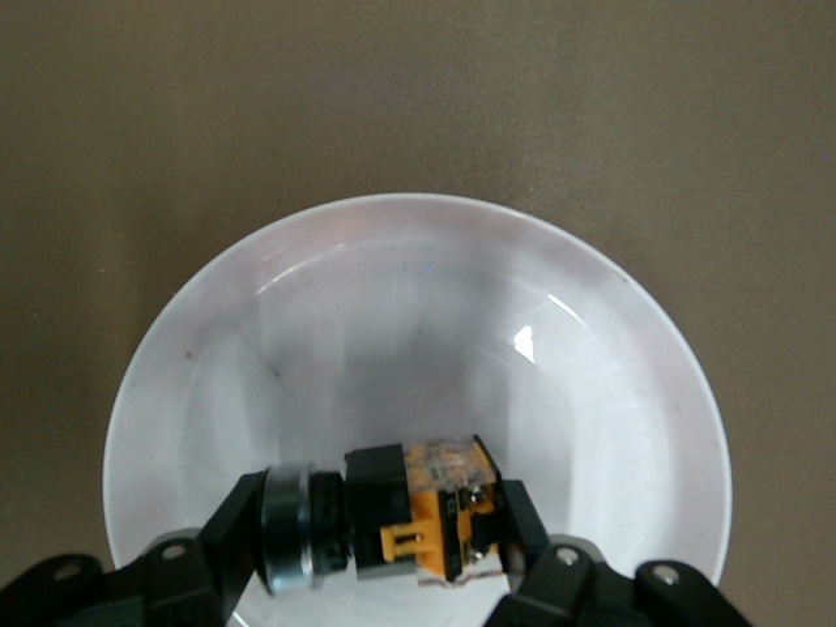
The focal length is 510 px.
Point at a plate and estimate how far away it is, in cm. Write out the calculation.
Pixel: (370, 320)
Opposite edges: (126, 375), (711, 392)
Apparent size = sqrt((711 - 126)^2 + (392 - 375)^2) = 585 px
Actual size ≈ 16.6 cm
Depth = focal length * actual size / apparent size = 510 * 16.6 / 585 = 14.5 cm
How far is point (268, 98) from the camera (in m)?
0.152
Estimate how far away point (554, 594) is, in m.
0.097
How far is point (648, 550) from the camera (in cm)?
16.1
